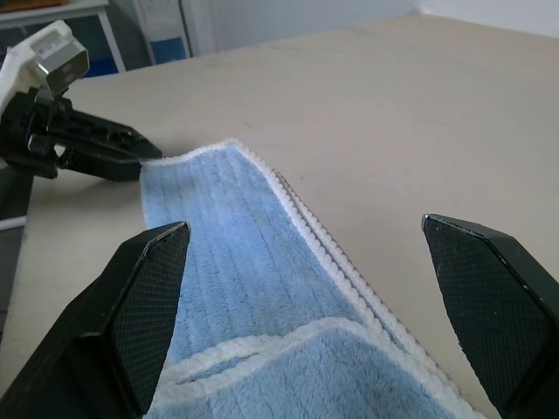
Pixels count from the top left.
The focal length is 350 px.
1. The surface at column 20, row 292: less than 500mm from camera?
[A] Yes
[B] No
[A]
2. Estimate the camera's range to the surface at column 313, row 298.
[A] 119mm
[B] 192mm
[B]
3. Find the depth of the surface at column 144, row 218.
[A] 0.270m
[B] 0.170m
[A]
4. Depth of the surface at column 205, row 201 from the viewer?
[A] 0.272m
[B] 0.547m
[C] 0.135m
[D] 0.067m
[A]
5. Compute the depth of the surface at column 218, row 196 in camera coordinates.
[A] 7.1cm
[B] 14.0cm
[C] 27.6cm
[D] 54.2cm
[C]
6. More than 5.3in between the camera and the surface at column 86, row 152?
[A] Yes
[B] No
[A]
